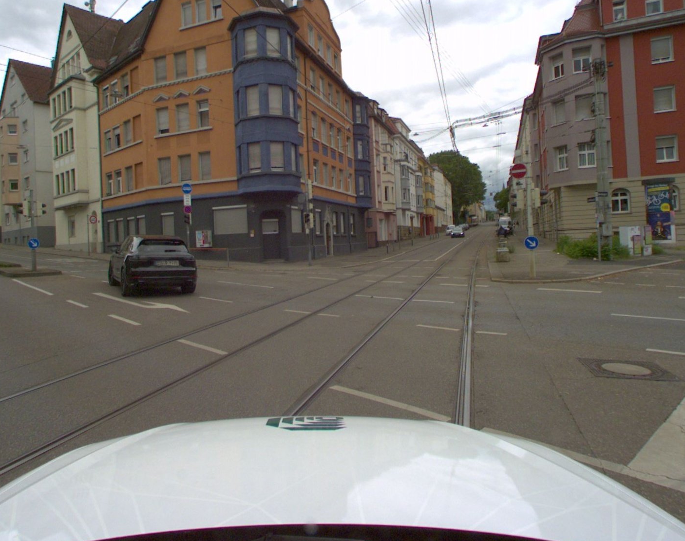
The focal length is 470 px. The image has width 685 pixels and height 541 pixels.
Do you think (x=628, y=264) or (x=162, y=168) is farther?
(x=162, y=168)

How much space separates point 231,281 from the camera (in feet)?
55.4

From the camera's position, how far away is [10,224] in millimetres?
49440

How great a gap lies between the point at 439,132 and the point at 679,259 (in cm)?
1133

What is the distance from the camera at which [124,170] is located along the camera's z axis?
1275 inches

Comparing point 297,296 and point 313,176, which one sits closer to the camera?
point 297,296

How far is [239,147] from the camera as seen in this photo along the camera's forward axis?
27699 millimetres

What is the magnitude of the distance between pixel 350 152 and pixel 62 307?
34.7 m

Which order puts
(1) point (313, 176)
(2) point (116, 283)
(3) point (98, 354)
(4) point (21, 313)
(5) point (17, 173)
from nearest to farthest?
(3) point (98, 354) → (4) point (21, 313) → (2) point (116, 283) → (1) point (313, 176) → (5) point (17, 173)

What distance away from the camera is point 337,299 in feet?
38.9

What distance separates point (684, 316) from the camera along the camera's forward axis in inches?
360

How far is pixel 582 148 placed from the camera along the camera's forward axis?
113 ft

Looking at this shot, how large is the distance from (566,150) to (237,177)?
78.0 feet

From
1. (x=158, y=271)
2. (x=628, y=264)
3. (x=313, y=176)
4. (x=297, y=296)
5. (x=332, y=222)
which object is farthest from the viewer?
(x=332, y=222)

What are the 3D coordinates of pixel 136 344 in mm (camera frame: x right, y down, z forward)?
(-3208, 1127, 7104)

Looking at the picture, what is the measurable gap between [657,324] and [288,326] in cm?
613

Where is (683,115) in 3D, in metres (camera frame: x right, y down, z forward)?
(22.12, -10.17, 32.69)

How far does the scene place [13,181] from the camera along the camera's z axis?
4672 cm

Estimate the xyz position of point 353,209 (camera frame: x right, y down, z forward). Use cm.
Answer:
(74, -550, 4267)

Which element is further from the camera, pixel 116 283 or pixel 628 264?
pixel 628 264

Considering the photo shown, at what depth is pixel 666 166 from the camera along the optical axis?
109ft

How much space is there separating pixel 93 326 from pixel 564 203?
34.0 metres

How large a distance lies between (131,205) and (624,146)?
3432cm
